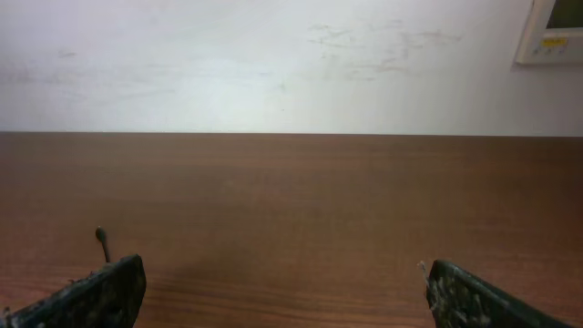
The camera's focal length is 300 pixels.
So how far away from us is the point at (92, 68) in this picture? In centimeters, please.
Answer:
61.5cm
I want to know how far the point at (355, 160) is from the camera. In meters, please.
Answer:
0.518m
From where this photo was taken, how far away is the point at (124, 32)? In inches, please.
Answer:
22.5in
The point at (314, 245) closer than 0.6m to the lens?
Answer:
yes
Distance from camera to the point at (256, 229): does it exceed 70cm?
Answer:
no
